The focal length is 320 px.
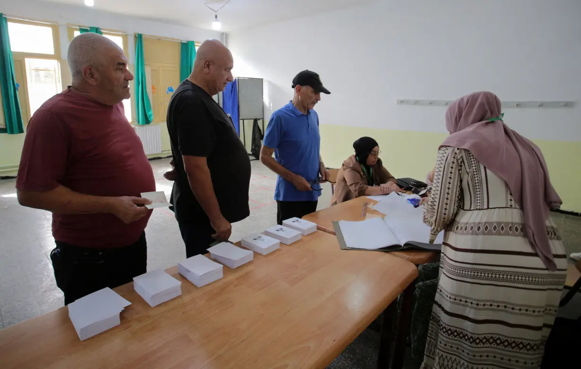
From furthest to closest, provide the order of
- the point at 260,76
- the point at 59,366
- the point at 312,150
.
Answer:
the point at 260,76 > the point at 312,150 > the point at 59,366

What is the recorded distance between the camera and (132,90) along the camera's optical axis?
683cm

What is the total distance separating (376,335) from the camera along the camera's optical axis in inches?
75.2

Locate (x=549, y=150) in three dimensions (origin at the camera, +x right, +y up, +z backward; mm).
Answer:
(3209, 422, -4008)

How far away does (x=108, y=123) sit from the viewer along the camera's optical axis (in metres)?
1.20

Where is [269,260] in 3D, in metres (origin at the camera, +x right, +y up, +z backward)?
(-0.08, -0.29, -1.25)

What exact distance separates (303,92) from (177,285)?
5.06ft

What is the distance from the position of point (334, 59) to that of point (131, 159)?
5.37 meters

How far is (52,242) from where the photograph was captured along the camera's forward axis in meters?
3.14

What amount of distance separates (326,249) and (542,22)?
436 cm

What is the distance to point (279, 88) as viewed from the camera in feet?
23.6

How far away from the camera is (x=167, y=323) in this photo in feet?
2.86

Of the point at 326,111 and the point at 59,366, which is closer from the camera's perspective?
the point at 59,366

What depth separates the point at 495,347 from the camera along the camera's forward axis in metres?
1.19

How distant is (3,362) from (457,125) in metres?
1.62

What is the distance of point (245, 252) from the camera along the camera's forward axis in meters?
1.22

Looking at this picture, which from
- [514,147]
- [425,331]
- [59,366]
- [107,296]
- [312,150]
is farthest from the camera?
[312,150]

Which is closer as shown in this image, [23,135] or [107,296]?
[107,296]

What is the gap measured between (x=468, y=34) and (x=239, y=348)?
500cm

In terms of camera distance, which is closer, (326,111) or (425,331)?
(425,331)

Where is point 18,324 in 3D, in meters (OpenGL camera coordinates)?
(-0.70, -0.36, -0.83)

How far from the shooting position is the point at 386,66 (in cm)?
527

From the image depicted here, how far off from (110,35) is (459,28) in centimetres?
623
